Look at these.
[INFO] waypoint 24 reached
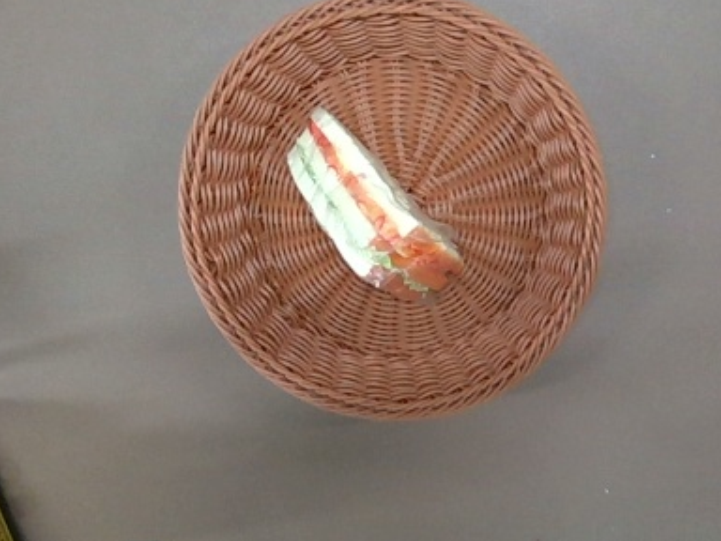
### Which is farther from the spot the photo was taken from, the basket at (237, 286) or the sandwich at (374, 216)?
the basket

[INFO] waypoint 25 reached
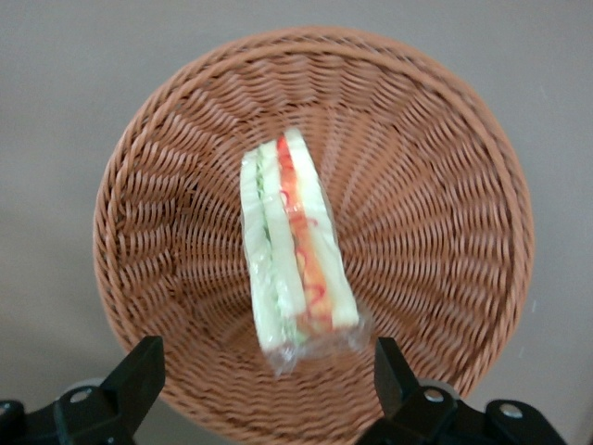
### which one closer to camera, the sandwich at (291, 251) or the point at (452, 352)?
the sandwich at (291, 251)

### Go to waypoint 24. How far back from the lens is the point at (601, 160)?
53.7 centimetres

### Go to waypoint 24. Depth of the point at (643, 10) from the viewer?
51.7 centimetres

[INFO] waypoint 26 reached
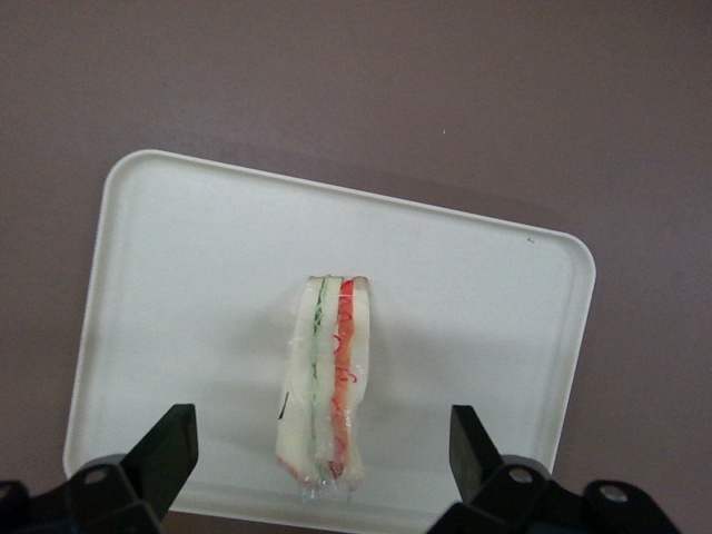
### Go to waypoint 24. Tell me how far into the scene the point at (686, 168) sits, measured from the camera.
53.2 centimetres

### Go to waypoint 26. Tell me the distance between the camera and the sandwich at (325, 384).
30.2 centimetres

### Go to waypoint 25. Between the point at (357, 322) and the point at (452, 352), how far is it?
13.5 centimetres

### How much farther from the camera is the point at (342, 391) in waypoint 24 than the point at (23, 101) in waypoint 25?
26.2 centimetres

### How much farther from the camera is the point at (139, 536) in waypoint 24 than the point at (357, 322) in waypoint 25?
45.8 centimetres

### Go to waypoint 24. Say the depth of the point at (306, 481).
60.6 centimetres

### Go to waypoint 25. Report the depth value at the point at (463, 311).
26.7 centimetres

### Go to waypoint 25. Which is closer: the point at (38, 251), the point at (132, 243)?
the point at (132, 243)

